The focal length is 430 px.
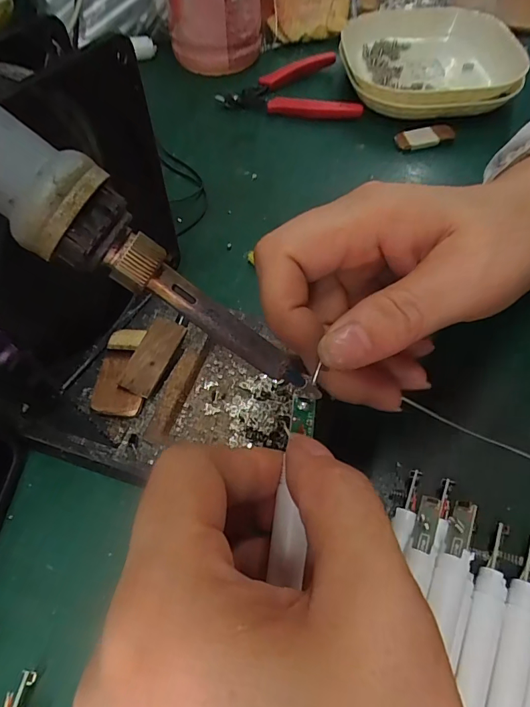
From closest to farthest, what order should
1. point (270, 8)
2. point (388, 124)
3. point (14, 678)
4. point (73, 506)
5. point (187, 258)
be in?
point (14, 678) → point (73, 506) → point (187, 258) → point (388, 124) → point (270, 8)

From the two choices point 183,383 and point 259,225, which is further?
point 259,225

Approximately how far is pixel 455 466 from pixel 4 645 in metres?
0.202

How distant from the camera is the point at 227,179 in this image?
314 mm

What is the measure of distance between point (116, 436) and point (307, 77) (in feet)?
1.168

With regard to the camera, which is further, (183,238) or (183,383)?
(183,238)

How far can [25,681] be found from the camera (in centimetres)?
15.5

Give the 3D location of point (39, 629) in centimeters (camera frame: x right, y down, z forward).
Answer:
(-8.9, 10.9, 17.1)

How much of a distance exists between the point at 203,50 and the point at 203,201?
0.173 m

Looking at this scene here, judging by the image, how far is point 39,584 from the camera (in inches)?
7.06

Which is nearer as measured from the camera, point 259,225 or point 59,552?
point 59,552

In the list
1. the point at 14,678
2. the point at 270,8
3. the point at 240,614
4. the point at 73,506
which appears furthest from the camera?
the point at 270,8

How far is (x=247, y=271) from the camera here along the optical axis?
27.1cm

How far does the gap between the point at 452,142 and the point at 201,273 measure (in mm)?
227

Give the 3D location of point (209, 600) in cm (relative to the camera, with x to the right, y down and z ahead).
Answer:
(-1.0, 4.6, 8.1)

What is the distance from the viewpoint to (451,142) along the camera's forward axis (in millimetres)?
335

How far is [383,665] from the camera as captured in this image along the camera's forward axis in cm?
7.9

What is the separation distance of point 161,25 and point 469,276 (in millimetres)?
419

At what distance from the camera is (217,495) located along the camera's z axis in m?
0.107

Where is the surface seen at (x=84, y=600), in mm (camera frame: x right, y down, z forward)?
(-74, 101, 178)

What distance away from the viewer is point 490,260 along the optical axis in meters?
0.139

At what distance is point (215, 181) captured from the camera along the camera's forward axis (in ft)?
1.025

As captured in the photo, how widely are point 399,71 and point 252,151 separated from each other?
15.9 centimetres
